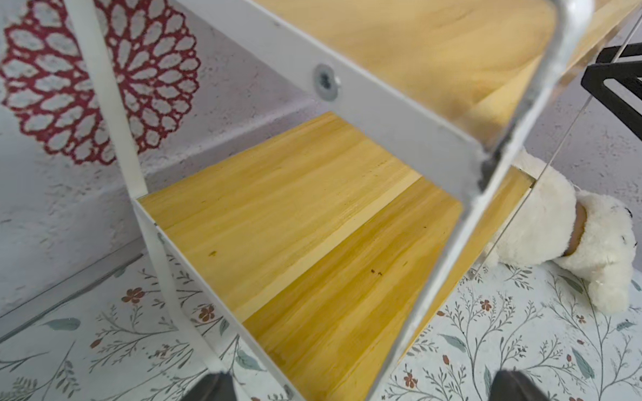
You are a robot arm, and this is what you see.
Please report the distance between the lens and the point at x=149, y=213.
28.1 cm
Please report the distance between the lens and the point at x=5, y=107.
31.3 cm
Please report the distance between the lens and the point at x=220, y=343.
37.5 cm
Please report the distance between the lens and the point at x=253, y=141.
51.3 cm
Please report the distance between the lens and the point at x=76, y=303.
39.5 cm
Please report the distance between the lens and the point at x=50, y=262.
41.0 cm
